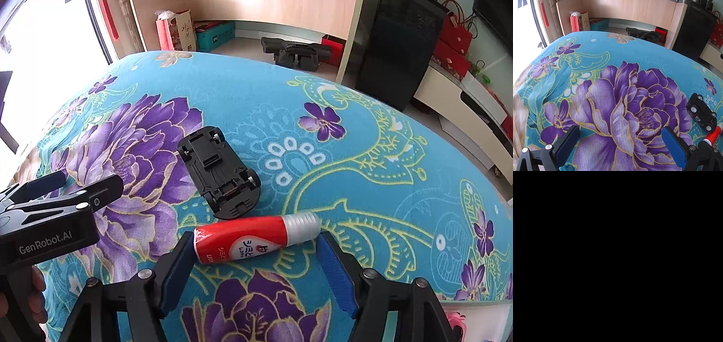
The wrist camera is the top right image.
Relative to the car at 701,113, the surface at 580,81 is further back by 0.052 m.
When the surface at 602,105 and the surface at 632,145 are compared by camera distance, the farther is the surface at 602,105.
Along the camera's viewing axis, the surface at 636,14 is 0.965 m out.
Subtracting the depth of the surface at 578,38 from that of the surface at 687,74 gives -0.077 m.
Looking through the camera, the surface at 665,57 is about 0.206 m away.
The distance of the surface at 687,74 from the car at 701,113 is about 0.100 m.
